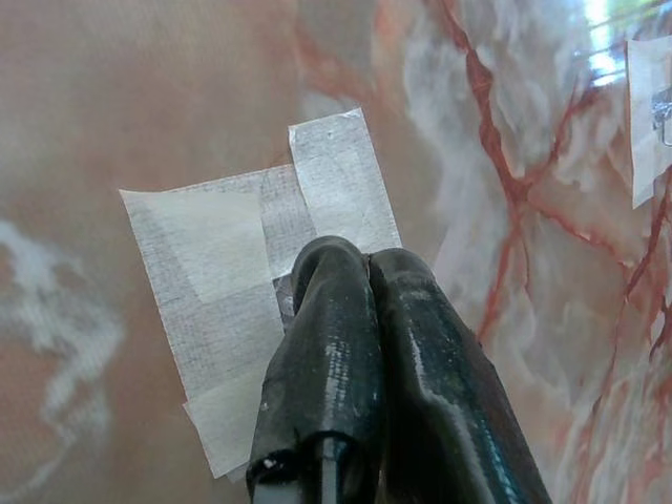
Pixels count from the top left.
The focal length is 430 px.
I want to know how far the surface at (257, 233) is from the camera.
About 12.1 centimeters from the camera.

I want to know how far the surface at (538, 237) is from the camera.
About 21.0 centimeters from the camera.

I want to know how far the surface at (46, 349) is from the camera.
About 9.5 centimeters from the camera.

I want to know how far the surface at (407, 282) is from the camera.
About 7.3 centimeters from the camera.

I want to know how far the surface at (340, 255) is from the camera.
About 9.7 centimeters from the camera.

I want to know how far the surface at (205, 260) is from the camera.
About 11.3 centimeters from the camera.

